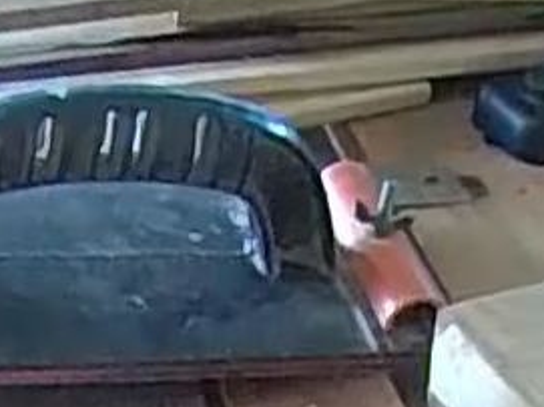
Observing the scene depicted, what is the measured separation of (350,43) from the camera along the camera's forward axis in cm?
59.0

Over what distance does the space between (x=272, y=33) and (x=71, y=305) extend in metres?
0.218

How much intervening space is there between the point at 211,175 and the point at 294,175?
0.032 metres

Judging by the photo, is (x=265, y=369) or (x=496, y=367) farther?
(x=265, y=369)

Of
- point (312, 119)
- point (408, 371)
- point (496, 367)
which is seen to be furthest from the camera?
point (312, 119)

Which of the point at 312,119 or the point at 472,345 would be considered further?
the point at 312,119

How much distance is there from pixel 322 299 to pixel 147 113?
3.54 inches

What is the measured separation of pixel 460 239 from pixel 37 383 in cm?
18.6

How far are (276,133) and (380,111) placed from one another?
181 mm

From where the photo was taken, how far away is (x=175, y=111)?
39.2cm

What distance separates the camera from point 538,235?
50.6 cm

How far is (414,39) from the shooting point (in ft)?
1.955

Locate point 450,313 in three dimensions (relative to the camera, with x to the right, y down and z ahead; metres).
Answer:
(0.052, 0.032, 0.390)

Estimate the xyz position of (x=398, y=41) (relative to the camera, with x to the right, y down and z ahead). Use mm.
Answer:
(57, -74, 597)

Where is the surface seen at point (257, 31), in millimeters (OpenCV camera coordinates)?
(-6, -78, 586)

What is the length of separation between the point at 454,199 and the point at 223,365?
0.499 ft

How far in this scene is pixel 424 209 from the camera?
510 mm

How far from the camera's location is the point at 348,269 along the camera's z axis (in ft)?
1.447

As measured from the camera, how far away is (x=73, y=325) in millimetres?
405

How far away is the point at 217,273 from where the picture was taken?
1.409ft

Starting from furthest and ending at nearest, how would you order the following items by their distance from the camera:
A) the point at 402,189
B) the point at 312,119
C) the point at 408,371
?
the point at 312,119 > the point at 402,189 > the point at 408,371

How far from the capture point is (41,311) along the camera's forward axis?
0.402 m

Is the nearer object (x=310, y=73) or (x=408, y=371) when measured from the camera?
(x=408, y=371)
